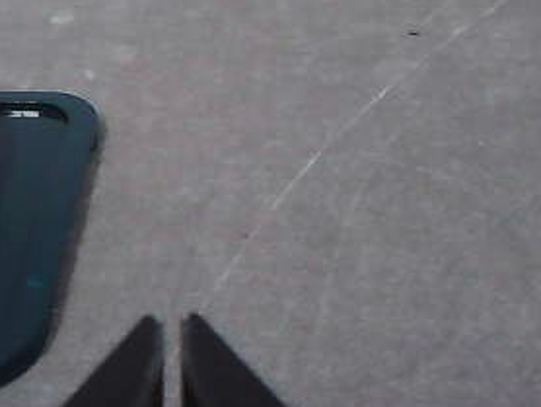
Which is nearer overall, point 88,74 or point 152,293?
point 152,293

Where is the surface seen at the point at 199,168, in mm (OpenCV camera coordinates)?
(-29, -14, 357)

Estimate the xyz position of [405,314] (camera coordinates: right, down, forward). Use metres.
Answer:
(0.044, 0.036, 0.299)

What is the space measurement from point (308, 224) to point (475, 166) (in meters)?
0.081

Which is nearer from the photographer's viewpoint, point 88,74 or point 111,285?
point 111,285

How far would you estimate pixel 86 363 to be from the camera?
273mm

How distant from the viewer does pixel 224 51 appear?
0.438 metres

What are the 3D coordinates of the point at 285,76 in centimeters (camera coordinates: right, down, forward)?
(0.7, -6.1, 42.1)

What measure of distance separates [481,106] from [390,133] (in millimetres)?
50

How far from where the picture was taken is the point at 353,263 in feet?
1.039

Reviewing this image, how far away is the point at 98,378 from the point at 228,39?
0.364 m

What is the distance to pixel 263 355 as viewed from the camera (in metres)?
0.280

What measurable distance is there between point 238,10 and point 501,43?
0.448 ft

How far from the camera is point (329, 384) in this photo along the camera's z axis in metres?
0.273

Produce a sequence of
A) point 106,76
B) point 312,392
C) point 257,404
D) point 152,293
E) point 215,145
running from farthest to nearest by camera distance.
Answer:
point 106,76
point 215,145
point 152,293
point 312,392
point 257,404

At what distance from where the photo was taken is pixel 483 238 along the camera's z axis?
333 millimetres

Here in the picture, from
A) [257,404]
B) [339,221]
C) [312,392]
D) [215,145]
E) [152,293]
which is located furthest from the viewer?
[215,145]

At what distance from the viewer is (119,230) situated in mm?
324

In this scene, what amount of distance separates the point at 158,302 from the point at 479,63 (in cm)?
22.5

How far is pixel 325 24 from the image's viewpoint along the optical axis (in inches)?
18.40

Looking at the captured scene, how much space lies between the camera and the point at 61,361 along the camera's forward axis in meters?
0.272

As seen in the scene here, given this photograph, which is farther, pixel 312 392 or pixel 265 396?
pixel 312 392

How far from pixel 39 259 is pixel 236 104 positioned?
135 millimetres
